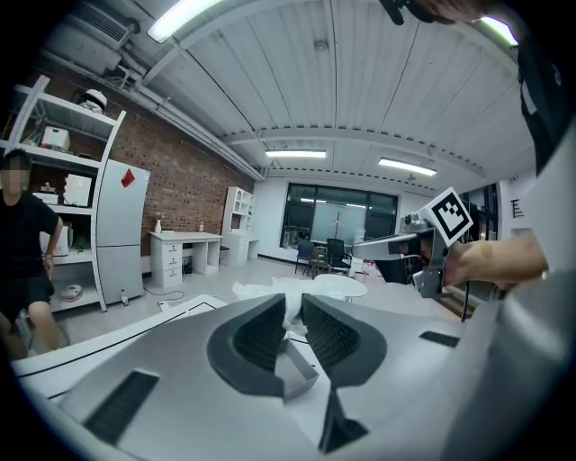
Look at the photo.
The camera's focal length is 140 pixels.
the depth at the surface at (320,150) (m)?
Close to 2.255 m.
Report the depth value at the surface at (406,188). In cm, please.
Depth: 333.1 cm.
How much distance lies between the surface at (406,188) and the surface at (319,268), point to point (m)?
About 3.638 m apart.
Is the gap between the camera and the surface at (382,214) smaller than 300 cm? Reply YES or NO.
NO.
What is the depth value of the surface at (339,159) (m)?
The depth is 3.025 m.
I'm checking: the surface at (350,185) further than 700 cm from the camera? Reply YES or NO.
NO.
